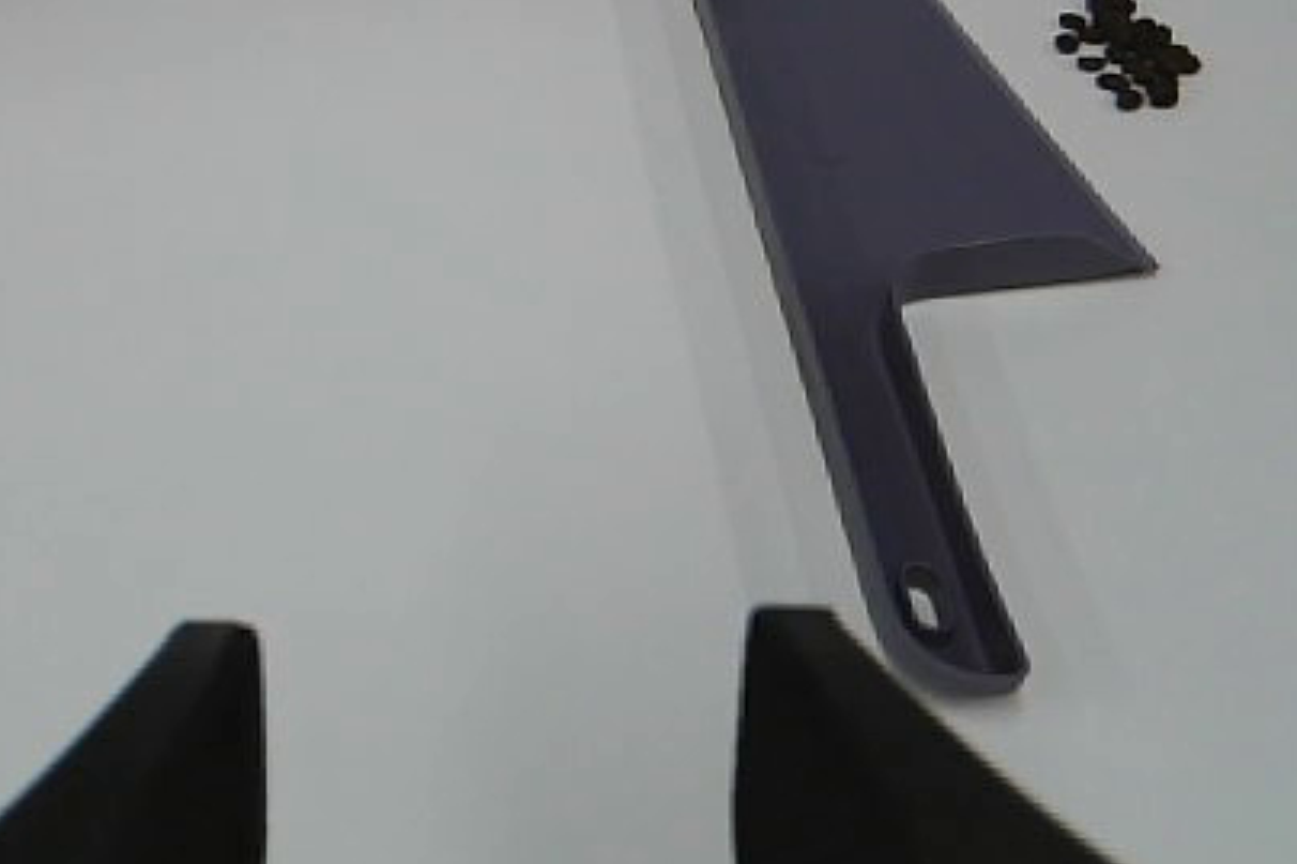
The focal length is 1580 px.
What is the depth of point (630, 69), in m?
0.552
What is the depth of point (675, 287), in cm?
48.0
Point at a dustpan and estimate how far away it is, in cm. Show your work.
Pixel: (881, 126)
Opposite edges: (784, 320), (1123, 223)
Size in the image = sqrt((1123 - 784)^2 + (320 - 223)^2) = 353 px
True size ≈ 11.3 cm
Depth = focal length * true size / size in the image = 1580 * 11.3 / 353 = 50.6 cm
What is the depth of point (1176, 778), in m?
0.369
